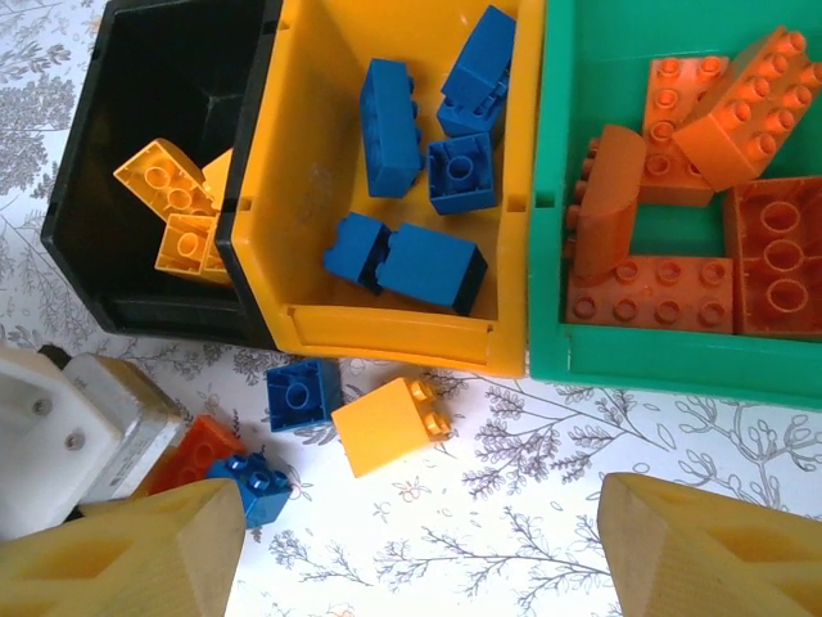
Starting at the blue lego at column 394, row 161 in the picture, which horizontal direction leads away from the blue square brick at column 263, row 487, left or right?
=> right
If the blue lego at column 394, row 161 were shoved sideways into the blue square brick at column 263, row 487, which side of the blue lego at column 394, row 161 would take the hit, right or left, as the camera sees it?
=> left
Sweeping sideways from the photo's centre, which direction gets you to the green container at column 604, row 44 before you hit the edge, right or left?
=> right
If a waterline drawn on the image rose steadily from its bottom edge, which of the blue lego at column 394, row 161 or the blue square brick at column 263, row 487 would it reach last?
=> the blue lego
